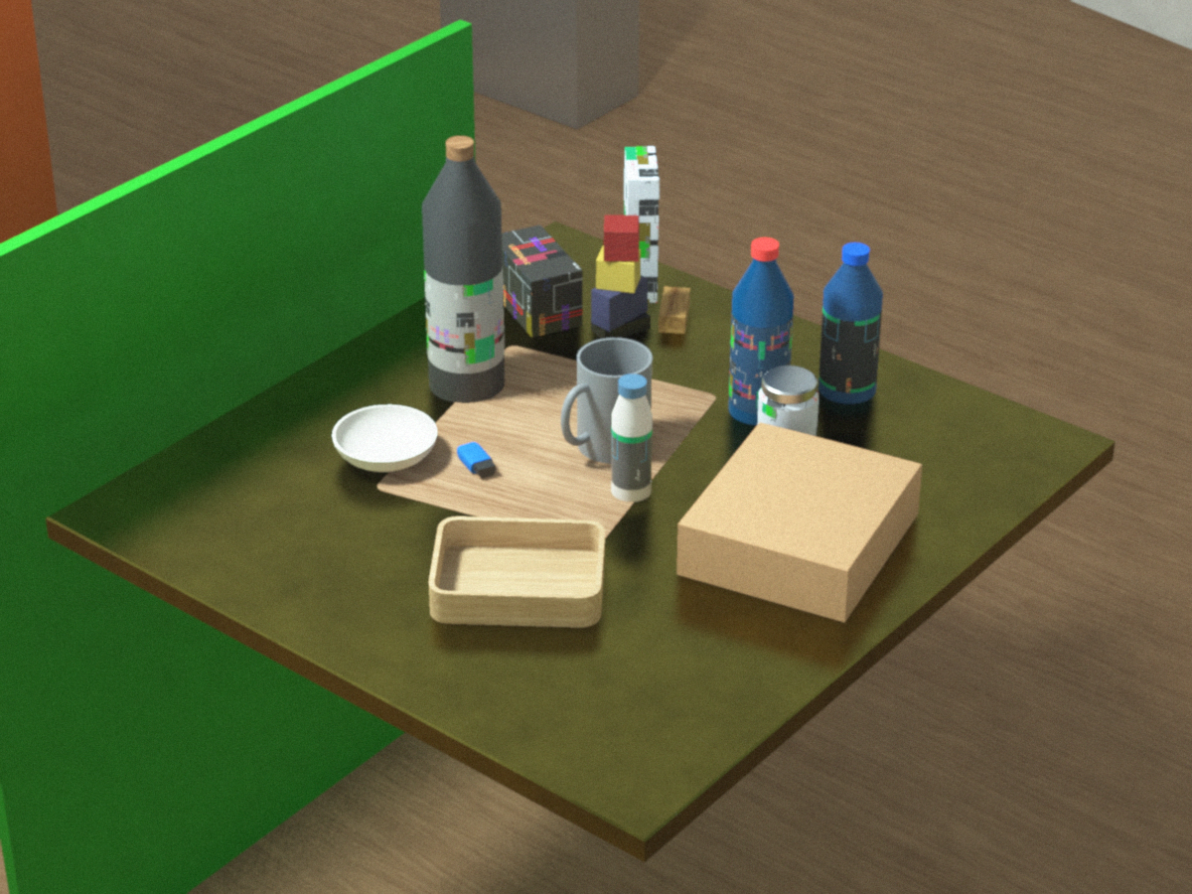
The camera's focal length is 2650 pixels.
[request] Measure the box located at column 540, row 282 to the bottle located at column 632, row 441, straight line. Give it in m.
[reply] 0.37 m
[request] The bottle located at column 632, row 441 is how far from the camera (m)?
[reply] 2.83 m
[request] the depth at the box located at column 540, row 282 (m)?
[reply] 3.12 m
